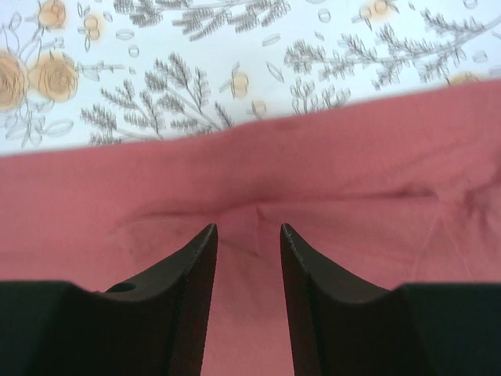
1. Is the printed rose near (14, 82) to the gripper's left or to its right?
Left
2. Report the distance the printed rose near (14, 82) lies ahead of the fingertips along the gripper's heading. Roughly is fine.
About 0.10 m
